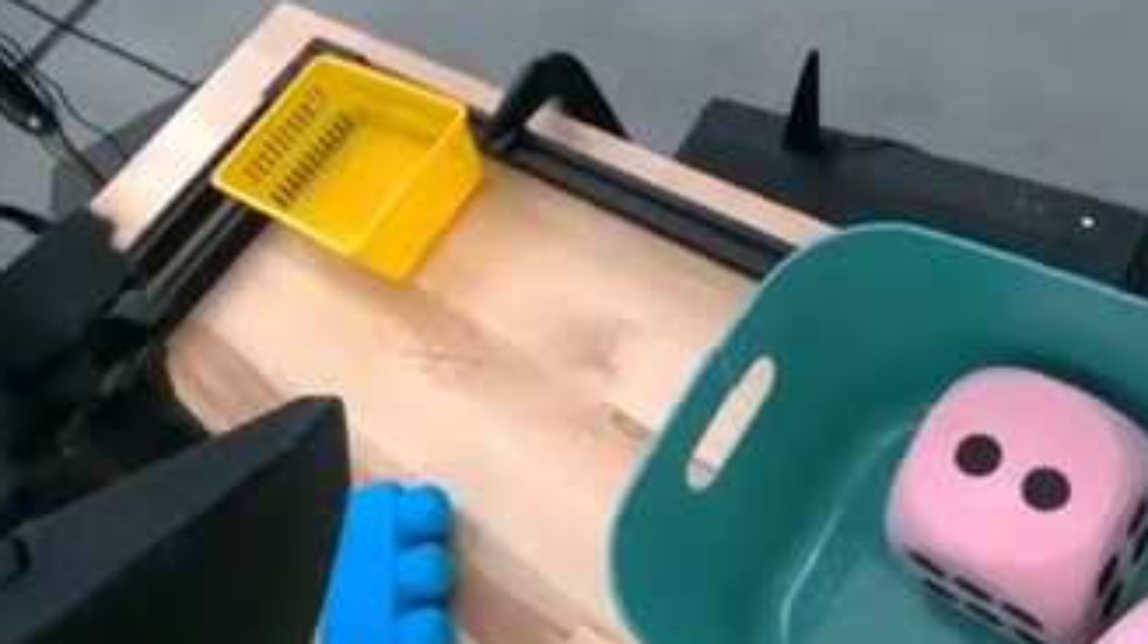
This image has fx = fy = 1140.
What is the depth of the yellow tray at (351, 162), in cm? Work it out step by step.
True size ≈ 12.0 cm
Edges: (313, 241), (399, 80)
Apparent size = √((399 − 313)² + (241 − 80)²) = 183 px
Distance = focal length × true size / apparent size = 1140 × 12.0 / 183 = 74.8 cm
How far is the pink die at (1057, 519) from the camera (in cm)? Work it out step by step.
True size ≈ 8.9 cm
Edges: (910, 446), (1138, 560)
Apparent size = √((1138 − 910)² + (560 − 446)²) = 255 px
Distance = focal length × true size / apparent size = 1140 × 8.9 / 255 = 39.8 cm
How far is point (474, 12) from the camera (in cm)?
229.0
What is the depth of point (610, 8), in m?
2.154
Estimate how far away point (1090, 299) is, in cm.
40.6
